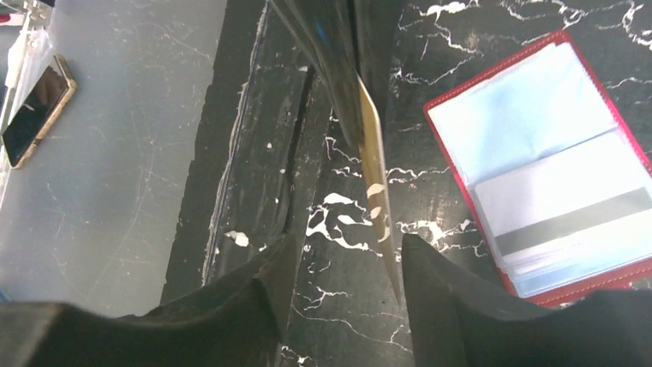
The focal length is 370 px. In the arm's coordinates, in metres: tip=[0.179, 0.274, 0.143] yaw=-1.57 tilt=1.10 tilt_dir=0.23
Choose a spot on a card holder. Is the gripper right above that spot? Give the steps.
Card holder: pixel (586, 228)
Spot straight below the gripper: (424, 249)
Error right in the picture ≈ 0.101 m
Error up in the picture ≈ 0.009 m
Picture right, in the arm's axes = (cos(yaw), sin(yaw)) = (cos(-1.57), sin(-1.57)) = (0.001, -1.000)
Picture up, in the arm's axes = (-sin(yaw), cos(yaw)) = (1.000, 0.001)
Move = error right × picture right + error up × picture up = 0.101 × (0.001, -1.000) + 0.009 × (1.000, 0.001) = (0.009, -0.101) m
Goal = tip + move = (0.179, 0.274) + (0.009, -0.101) = (0.188, 0.173) m
Distance to move = √(0.009² + (-0.101)²) = 0.101 m
Lined up (within 0.02 m)? 0.101 ≥ 0.02, so no
